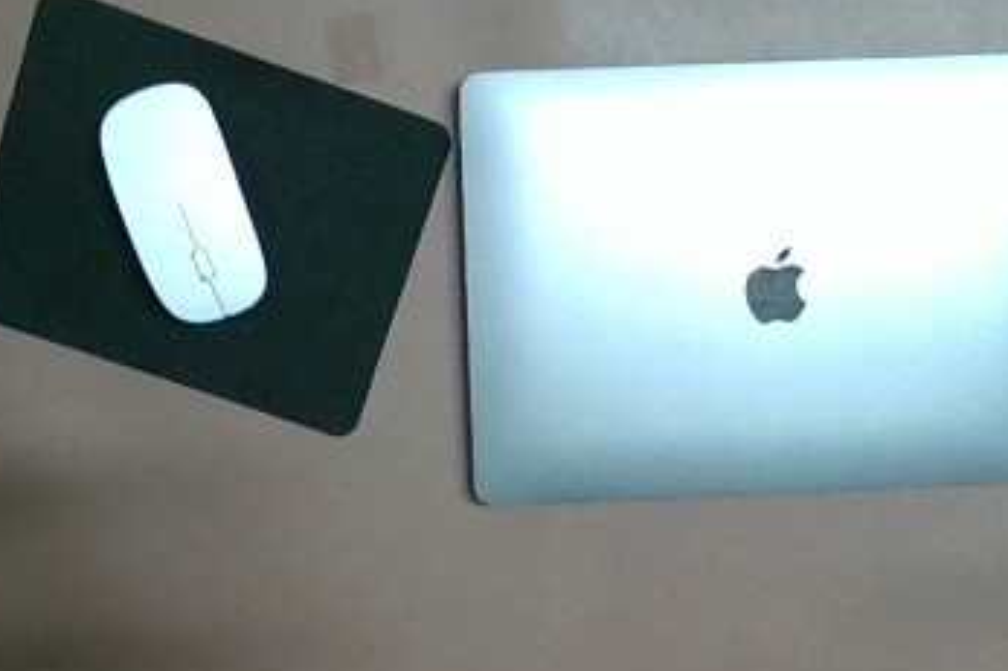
**Scanning the photo from the right edge inward, does the white mouse show up earlier than the laptop?**
no

**A point further along the ray from the laptop past the white mouse lies on which side of the white mouse, left or right?**
left

**If a camera's view just spans the laptop, would the white mouse at that same distance fit inside it too?**
yes

**Which would be more likely to stick out past the edges of a small coaster if placed on it, the white mouse or the laptop?**
the laptop

